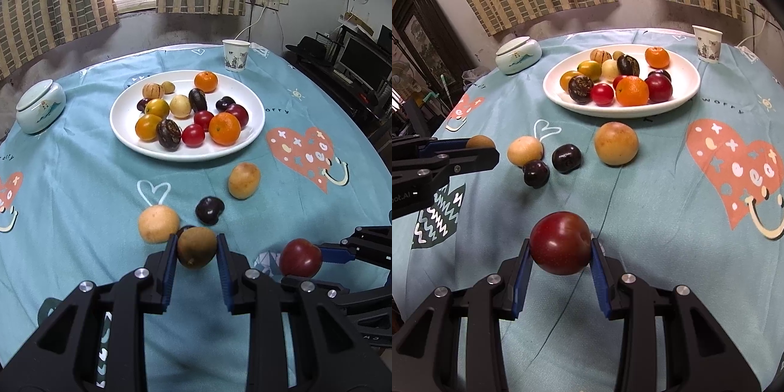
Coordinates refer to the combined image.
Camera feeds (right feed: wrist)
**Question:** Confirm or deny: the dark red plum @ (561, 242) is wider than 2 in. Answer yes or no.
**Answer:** no

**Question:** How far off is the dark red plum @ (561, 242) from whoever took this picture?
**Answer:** Estimated at 3.8 in.

